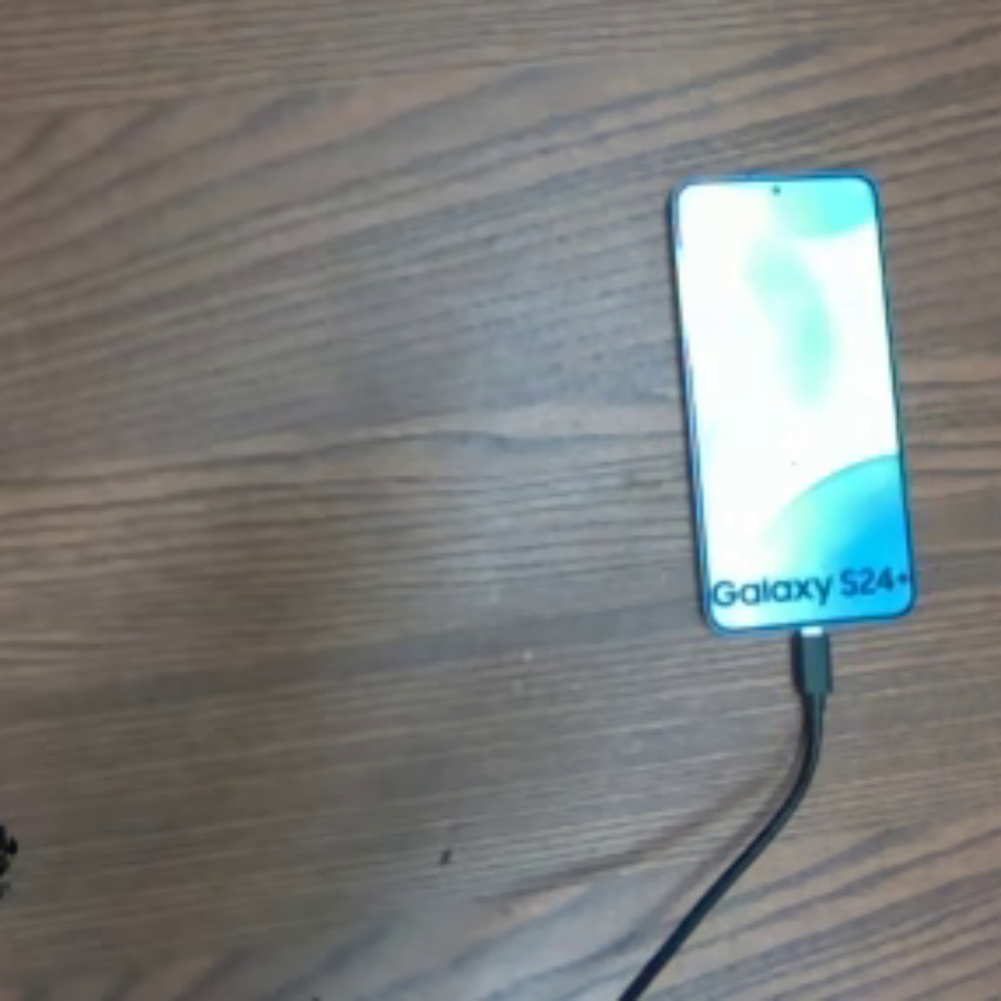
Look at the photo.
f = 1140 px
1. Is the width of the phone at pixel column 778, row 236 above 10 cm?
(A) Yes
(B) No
(B) No
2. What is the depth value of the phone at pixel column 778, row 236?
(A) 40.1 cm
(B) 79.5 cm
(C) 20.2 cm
(A) 40.1 cm
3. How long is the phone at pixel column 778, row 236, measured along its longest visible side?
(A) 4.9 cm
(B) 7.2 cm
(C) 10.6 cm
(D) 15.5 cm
(D) 15.5 cm
